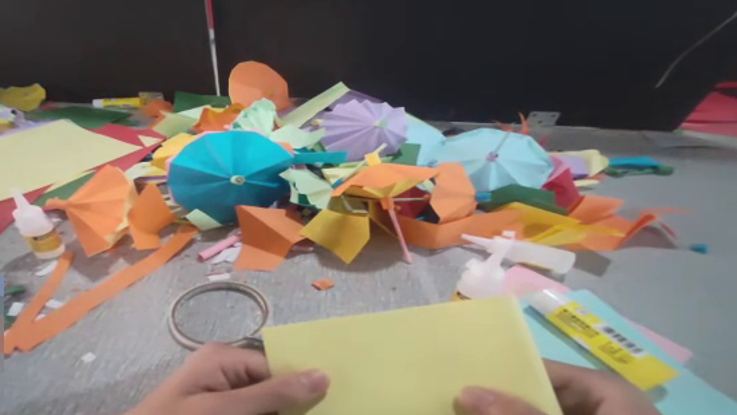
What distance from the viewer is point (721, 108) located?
1.027 metres

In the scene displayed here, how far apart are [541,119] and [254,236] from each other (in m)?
0.656

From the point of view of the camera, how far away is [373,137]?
0.570m

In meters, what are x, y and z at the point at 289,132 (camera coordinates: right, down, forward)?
(-0.108, -0.134, 0.575)

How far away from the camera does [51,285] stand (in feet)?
1.140

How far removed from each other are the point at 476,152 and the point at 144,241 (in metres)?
0.421

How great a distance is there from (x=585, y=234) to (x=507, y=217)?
92 millimetres

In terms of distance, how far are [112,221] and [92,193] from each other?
1.78 inches

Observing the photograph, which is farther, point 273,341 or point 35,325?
point 35,325

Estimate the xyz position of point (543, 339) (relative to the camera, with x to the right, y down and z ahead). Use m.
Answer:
(0.139, 0.147, 0.402)

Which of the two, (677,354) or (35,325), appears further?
(677,354)

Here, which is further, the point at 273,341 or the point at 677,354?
the point at 677,354

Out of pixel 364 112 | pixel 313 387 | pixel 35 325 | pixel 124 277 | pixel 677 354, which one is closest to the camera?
pixel 313 387

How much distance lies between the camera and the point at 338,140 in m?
0.555

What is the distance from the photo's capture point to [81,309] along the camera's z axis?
33.0cm

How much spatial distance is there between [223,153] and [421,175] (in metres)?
0.202

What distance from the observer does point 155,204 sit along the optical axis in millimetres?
402

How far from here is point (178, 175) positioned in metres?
0.423

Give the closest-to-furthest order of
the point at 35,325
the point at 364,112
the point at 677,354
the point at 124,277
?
the point at 35,325, the point at 124,277, the point at 677,354, the point at 364,112

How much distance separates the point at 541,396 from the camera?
24.2 centimetres

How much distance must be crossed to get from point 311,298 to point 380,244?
123 millimetres

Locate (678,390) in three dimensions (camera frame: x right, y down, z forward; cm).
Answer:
(21.9, 18.0, 37.7)

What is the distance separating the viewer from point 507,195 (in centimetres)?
50.9
